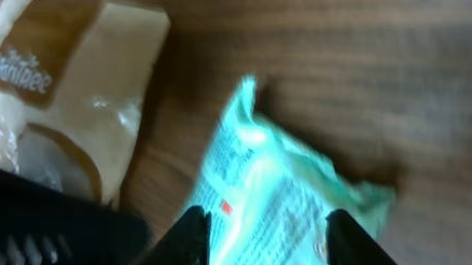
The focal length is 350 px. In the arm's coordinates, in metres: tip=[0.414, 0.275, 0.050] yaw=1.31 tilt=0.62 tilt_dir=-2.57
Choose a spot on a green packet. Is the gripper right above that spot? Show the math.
Green packet: pixel (271, 189)
Where the gripper would land: (332, 186)
Gap right in the image ≈ -0.024 m
Gap up in the image ≈ -0.003 m
Image right, in the arm's axes = (cos(yaw), sin(yaw)) = (cos(1.31), sin(1.31)) = (0.258, 0.966)
Image up, in the arm's axes = (-sin(yaw), cos(yaw)) = (-0.966, 0.258)
Move = gap right · image right + gap up · image up = -0.024 · (0.258, 0.966) + (-0.003) · (-0.966, 0.258) = (-0.003, -0.024) m
Goal = tip + move = (0.414, 0.275) + (-0.003, -0.024) = (0.411, 0.251) m
Distance to move = √((-0.003)² + (-0.024)²) = 0.024 m
Lined up (within 0.02 m)? 0.024 ≥ 0.02, so no
